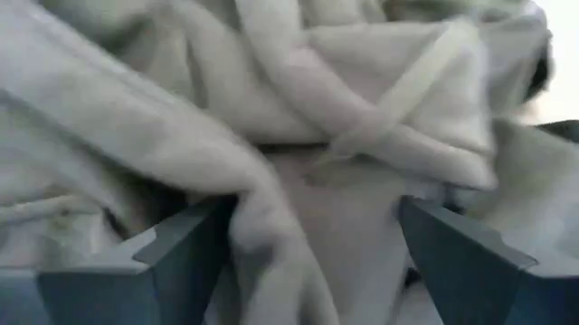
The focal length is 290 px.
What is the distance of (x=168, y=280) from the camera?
6.2 cm

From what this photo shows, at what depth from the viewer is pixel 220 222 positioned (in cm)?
9.1

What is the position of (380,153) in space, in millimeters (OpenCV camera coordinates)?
(31, -4, 99)

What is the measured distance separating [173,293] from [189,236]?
0.52 inches

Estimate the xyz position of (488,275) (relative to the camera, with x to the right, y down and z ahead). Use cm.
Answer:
(4.5, 2.5, 6.6)

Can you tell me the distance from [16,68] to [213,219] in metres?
0.062

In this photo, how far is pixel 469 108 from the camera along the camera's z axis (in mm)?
101

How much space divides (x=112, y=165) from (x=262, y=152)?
50 mm

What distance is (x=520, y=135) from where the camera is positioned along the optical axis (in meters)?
0.124

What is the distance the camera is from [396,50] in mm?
100

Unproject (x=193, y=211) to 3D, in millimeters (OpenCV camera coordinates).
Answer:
(-27, 14, 84)

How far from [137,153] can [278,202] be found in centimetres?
4.2

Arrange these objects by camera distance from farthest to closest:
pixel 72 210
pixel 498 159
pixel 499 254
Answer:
pixel 498 159 → pixel 72 210 → pixel 499 254

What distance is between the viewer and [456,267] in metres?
0.076

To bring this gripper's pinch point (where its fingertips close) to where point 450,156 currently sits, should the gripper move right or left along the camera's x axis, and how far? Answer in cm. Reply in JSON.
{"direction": "right", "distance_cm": 4.3}

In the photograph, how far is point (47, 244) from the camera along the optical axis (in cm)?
8.8

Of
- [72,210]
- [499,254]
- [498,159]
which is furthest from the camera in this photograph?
[498,159]

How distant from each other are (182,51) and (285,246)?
72 millimetres

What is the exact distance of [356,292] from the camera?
0.366ft

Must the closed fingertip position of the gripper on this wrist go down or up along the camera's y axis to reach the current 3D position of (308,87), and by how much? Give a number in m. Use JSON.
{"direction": "up", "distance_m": 0.043}

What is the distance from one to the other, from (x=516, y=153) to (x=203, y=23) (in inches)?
5.30

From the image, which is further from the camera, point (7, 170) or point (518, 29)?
point (518, 29)

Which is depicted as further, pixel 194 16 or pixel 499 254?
pixel 194 16

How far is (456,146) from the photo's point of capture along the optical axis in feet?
0.328

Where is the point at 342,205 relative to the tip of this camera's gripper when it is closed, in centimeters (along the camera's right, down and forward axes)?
(1.0, -0.3, 0.2)

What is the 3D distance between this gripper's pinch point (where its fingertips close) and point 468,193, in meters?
0.061
